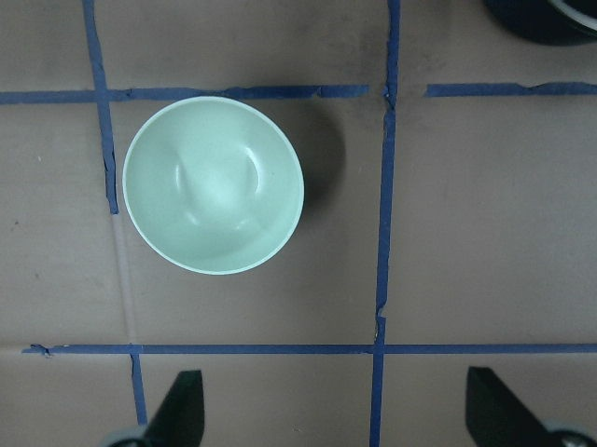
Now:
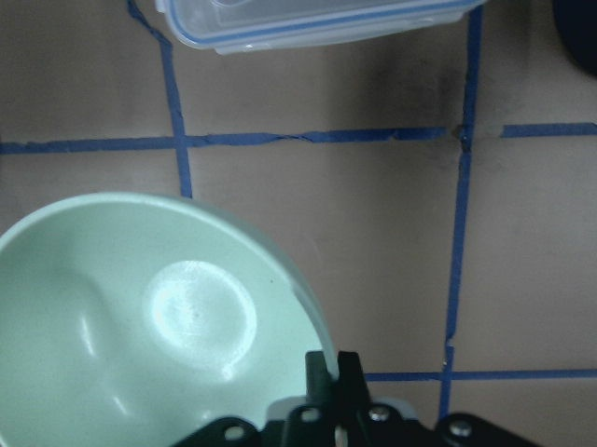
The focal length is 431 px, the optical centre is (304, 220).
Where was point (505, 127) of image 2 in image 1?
[428, 86]
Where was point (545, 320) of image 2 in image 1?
[477, 290]
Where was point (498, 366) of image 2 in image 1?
[432, 339]
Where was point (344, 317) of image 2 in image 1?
[273, 284]
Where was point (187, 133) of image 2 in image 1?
[108, 87]
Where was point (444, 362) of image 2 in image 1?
[376, 334]
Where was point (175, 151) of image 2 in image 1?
[97, 105]
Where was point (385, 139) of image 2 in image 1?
[309, 96]
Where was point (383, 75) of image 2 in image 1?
[305, 31]
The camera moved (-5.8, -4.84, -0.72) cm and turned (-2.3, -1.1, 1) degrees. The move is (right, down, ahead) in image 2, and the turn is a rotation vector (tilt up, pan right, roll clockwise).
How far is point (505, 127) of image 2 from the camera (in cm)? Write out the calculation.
Match in image 1: (428, 86)
Lens distortion: small
With the camera's turn undone = (428, 86) rotated by (2.3, 1.1, -1) degrees = (436, 64)
Disparity in x = 436 - 505 = -69 px
Pixels from centre = 436 - 304 = 132 px
Depth = (focal length * move right - pixels from centre * move ahead) / disparity = (431 * (-5.8) - 132 * (-0.72)) / (-69) = (-2499.8 - (-95.04)) / (-69) = -2404.76 / (-69) = 34.9 cm
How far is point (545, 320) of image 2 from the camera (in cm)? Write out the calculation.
Match in image 1: (477, 290)
Lens distortion: small
With the camera's turn undone = (477, 290) rotated by (2.3, 1.1, -1) degrees = (487, 270)
Disparity in x = 487 - 545 = -58 px
Pixels from centre = 487 - 304 = 183 px
Depth = (focal length * move right - pixels from centre * move ahead) / disparity = (431 * (-5.8) - 183 * (-0.72)) / (-58) = (-2499.8 - (-131.76)) / (-58) = -2368.04 / (-58) = 40.8 cm
